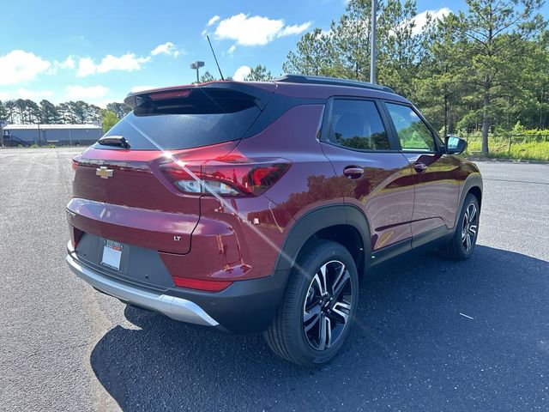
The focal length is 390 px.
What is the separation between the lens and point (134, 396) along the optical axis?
7.46ft

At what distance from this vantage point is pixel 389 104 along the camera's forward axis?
3416mm

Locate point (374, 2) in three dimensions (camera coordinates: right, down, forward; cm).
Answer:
(313, -638, 1223)

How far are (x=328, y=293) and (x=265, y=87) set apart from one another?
1.40m

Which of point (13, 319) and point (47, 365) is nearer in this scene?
point (47, 365)

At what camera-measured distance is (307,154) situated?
2.38 meters

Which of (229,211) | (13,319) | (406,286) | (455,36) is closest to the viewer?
(229,211)

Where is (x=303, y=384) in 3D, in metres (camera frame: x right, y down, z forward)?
(0.18, 1.10, 2.41)

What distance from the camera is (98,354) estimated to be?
2.71 meters

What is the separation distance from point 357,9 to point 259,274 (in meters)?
28.9

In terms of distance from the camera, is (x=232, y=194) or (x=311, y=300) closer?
(x=232, y=194)

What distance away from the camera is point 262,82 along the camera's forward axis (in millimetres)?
2508

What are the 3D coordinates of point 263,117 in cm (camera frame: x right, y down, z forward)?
(-6, -52, 229)

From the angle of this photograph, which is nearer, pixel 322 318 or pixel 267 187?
pixel 267 187

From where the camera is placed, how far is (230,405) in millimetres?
2203

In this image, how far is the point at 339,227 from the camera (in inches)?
106

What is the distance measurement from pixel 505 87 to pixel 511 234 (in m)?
21.9

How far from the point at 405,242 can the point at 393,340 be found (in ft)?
2.85

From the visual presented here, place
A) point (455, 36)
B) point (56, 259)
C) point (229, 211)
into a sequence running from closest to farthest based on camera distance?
point (229, 211) → point (56, 259) → point (455, 36)

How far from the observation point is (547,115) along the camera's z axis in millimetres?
47812

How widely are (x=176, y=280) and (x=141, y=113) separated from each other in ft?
4.37

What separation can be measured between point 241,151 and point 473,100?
27.5m

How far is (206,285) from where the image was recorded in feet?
6.77
